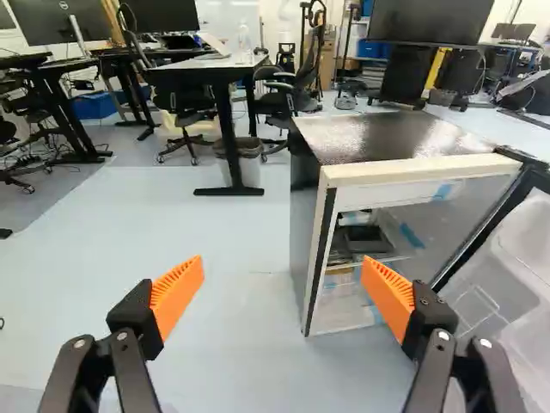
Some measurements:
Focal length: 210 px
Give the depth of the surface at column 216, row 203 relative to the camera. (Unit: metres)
about 1.508 m
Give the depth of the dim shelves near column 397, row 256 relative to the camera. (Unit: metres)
about 0.800 m
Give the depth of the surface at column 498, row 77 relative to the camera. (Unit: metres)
about 4.452 m
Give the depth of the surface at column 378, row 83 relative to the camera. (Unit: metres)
about 4.297 m
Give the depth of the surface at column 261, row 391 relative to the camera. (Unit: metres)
about 0.719 m
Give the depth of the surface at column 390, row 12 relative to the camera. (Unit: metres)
about 2.515 m
